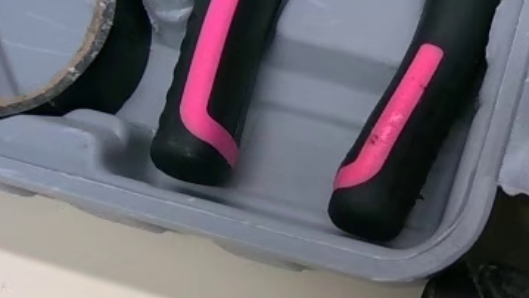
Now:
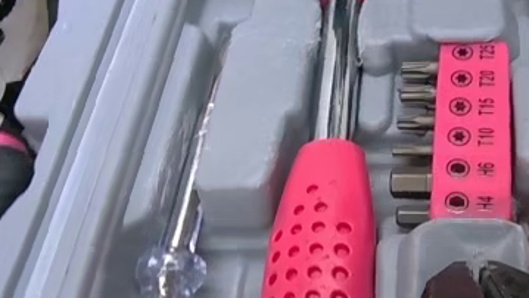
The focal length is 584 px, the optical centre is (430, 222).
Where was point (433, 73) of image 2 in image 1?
out of view
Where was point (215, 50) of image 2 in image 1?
out of view
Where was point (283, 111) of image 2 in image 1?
out of view
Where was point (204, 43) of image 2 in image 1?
out of view
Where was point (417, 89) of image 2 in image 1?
out of view
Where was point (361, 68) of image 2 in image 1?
out of view
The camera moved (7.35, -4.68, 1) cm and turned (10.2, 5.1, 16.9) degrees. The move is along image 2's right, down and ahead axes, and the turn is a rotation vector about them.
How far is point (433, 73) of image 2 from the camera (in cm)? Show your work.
Same point in image 1: out of view, so can't triangulate
Depth by eye ≈ 13.3 cm
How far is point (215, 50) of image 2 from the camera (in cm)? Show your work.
Same point in image 1: out of view, so can't triangulate
Depth by eye ≈ 13.9 cm
